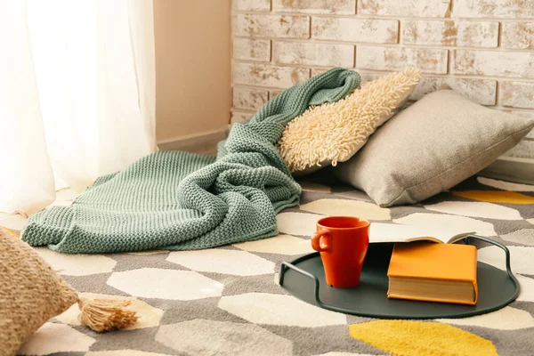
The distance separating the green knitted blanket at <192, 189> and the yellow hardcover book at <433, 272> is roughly 0.68 metres.
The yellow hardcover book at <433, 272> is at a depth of 1.80 metres.
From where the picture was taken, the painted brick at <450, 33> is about 2.88 metres away.
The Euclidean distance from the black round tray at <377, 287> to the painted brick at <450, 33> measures 1.21 metres.
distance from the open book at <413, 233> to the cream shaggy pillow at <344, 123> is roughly 0.76 metres
